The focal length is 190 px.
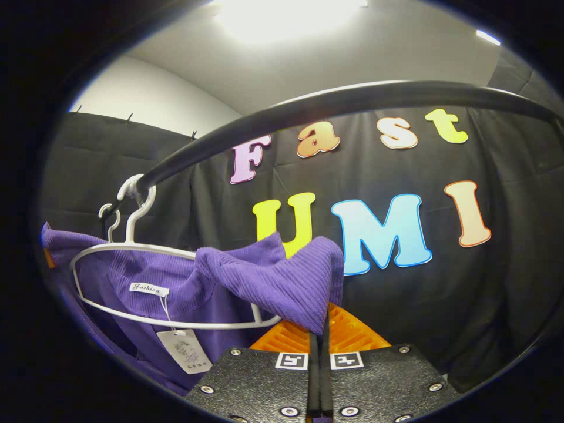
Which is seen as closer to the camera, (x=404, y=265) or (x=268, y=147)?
(x=404, y=265)

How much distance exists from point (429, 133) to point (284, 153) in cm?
75.4

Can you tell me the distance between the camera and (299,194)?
842 mm

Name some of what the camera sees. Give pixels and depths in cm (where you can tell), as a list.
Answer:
- hanger (130, 228)
- paper tag (184, 351)
- rail (318, 106): 8.0 cm
- small label (148, 288)
- garment (288, 279)

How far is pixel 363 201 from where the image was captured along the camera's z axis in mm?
680

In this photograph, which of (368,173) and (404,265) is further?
(368,173)

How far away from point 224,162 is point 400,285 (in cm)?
123.0

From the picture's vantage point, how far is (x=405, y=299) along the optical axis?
1.612ft

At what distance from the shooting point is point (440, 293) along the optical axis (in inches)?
17.05

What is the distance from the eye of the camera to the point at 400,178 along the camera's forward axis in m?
0.631

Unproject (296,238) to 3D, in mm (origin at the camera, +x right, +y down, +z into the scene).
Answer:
(59, 127, 778)

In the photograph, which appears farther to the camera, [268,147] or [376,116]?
[268,147]

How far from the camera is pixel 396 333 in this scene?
1.503ft

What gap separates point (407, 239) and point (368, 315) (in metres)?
0.351

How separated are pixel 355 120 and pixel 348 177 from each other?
40.0 cm

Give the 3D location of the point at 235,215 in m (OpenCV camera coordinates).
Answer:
(-0.253, 0.022, 0.995)

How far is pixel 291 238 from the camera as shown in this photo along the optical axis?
0.794 metres

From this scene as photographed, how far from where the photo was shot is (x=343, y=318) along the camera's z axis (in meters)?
0.099
